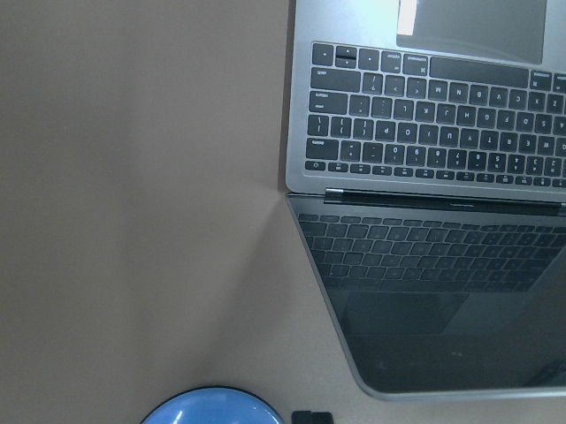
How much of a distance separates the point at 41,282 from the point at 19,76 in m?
0.153

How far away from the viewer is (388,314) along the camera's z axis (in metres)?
0.189

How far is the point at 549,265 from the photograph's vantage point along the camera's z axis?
0.840 feet

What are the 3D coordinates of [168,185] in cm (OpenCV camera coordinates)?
(-9.0, -2.2, 32.1)

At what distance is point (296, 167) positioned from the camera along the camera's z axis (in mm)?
330

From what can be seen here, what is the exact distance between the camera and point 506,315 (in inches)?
7.73

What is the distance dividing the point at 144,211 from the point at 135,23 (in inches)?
5.58

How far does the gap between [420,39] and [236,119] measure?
165 mm

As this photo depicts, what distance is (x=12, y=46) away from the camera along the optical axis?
296 mm

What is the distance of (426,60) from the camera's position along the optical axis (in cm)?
33.9

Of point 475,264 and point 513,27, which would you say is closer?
point 475,264

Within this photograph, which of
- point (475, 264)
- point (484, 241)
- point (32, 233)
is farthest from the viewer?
point (32, 233)

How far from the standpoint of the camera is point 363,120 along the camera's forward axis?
33.5 cm

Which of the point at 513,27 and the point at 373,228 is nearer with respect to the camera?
the point at 373,228

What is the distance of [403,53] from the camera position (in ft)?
1.106

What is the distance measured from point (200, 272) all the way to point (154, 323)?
0.178 ft

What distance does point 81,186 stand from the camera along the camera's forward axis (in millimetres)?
311

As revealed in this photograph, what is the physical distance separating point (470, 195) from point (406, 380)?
0.248 m

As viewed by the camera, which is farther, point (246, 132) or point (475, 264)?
point (246, 132)

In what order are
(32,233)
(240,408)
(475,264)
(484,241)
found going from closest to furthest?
(475,264)
(484,241)
(32,233)
(240,408)

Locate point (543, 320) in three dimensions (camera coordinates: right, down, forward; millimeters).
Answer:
(124, 51, 196)

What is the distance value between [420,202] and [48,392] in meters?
0.336

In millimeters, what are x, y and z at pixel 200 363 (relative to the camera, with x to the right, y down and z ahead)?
(-68, 122, 337)
